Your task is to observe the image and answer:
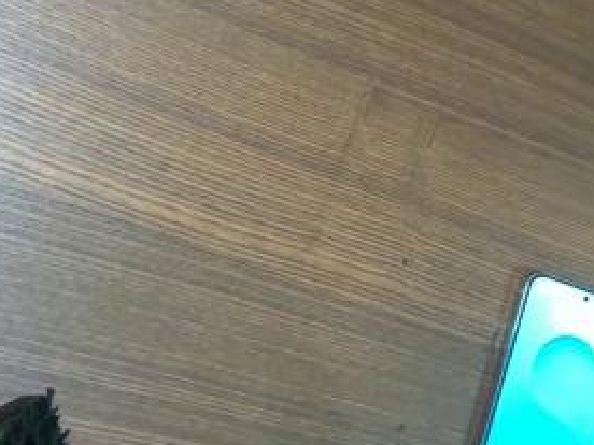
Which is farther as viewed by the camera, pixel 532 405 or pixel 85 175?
pixel 532 405

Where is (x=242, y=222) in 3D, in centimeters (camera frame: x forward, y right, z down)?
(33.1, -2.4, 0.0)

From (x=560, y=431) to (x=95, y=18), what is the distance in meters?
0.30

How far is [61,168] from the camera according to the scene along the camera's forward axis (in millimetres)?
318

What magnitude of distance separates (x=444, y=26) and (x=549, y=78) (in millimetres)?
66

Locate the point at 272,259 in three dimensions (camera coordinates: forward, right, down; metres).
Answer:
(0.333, -0.010, 0.017)

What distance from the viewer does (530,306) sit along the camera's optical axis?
34.8 centimetres

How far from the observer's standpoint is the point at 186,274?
1.068ft

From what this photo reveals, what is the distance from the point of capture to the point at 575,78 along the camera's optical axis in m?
0.37

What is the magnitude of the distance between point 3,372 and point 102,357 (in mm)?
38

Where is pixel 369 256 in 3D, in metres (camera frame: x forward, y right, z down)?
(0.341, 0.036, 0.017)

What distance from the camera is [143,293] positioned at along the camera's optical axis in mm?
322

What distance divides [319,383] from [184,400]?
61 millimetres

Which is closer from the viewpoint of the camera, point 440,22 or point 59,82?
point 59,82

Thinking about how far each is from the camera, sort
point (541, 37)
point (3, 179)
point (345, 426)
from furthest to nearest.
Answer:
point (541, 37) → point (345, 426) → point (3, 179)

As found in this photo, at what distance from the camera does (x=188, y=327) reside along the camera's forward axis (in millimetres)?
325

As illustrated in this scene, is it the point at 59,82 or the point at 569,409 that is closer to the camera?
the point at 59,82

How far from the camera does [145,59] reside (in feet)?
1.07

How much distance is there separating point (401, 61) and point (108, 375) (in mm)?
201

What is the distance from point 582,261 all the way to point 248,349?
18.2 cm

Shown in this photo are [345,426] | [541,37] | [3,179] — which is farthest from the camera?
[541,37]

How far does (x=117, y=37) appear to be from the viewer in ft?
1.07

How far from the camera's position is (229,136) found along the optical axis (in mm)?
332
